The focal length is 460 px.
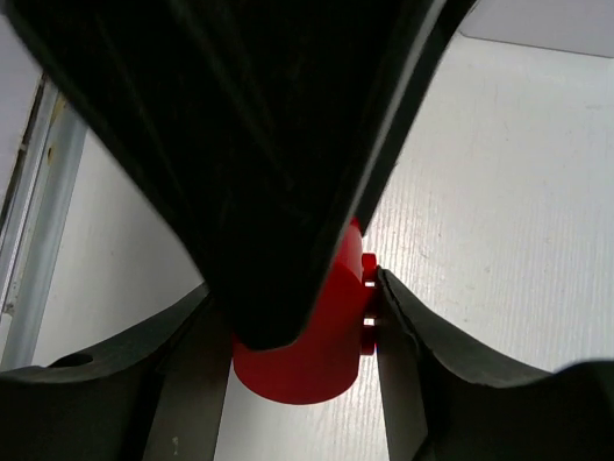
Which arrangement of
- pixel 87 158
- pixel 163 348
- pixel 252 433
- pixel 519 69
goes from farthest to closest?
pixel 519 69, pixel 87 158, pixel 252 433, pixel 163 348

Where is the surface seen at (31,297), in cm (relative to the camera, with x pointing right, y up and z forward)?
(-19.0, -4.6, 32.1)

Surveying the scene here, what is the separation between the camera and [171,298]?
1.044 feet

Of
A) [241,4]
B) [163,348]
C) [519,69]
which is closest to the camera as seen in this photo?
[241,4]

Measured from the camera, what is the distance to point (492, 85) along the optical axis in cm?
35.6

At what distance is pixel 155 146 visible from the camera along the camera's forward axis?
7.4 cm

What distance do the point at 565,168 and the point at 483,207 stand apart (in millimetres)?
78

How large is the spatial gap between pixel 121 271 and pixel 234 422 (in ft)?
0.42

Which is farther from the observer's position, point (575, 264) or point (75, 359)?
point (575, 264)

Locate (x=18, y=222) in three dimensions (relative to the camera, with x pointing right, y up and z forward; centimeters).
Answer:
(-20.2, 0.5, 32.5)

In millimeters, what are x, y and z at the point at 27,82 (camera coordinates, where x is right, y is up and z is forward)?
(-201, 107, 333)

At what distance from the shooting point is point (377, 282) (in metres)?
0.14

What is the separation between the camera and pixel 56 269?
12.48 inches

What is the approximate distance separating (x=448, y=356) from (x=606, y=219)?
340 mm

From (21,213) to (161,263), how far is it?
106mm

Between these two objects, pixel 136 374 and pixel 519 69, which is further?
pixel 519 69

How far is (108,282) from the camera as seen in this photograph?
31.8cm

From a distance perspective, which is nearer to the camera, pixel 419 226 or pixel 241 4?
pixel 241 4

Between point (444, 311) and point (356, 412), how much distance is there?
0.10m

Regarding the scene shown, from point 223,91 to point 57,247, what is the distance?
11.78 inches

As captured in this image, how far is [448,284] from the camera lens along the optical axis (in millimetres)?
330

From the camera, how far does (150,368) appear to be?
0.245ft

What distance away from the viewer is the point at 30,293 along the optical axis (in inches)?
12.67
